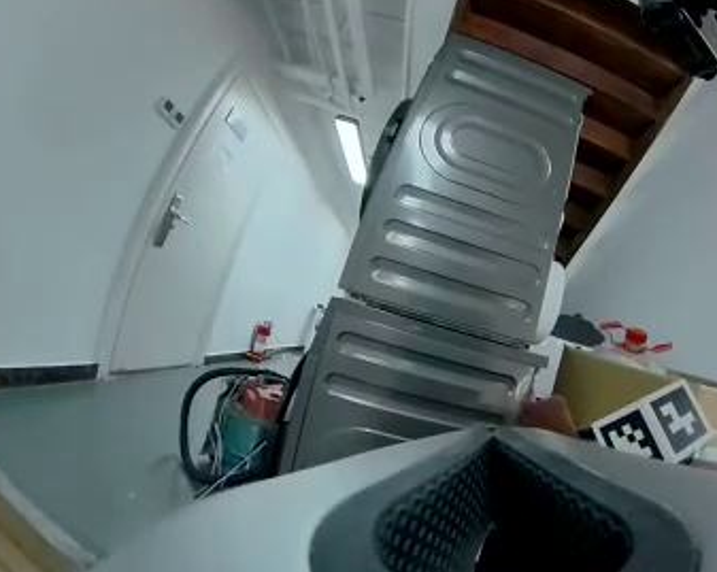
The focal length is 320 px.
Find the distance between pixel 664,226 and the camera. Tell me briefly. Pixel 664,226 sits about 1095 millimetres away.
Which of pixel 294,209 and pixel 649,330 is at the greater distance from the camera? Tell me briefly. It would be pixel 294,209.
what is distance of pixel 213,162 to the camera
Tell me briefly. 2284 millimetres from the camera.
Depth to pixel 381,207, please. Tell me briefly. Roughly 752 millimetres from the viewpoint.
